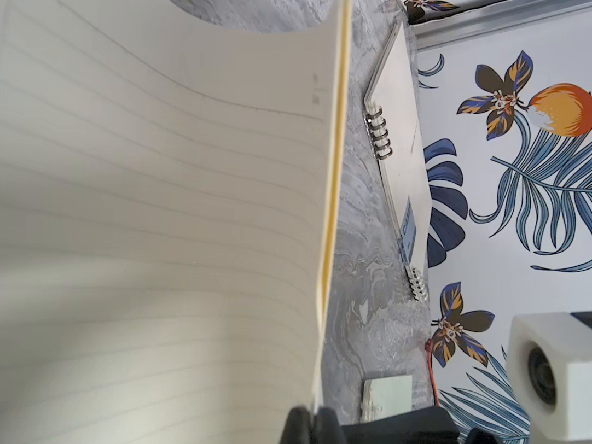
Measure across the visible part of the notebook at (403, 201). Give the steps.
True size ≈ 27.0 cm
Edge pixels: (383, 50), (416, 299)
Apparent size = sqrt((416 - 383)^2 + (299 - 50)^2) = 251 px
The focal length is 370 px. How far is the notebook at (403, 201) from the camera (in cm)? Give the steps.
Distance = focal length * true size / apparent size = 370 * 27.0 / 251 = 39.8 cm
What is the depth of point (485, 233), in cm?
59.2
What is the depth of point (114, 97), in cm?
10.8
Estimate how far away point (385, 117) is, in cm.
35.2
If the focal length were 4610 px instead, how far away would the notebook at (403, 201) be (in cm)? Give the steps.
Distance = focal length * true size / apparent size = 4610 * 27.0 / 251 = 495.9 cm
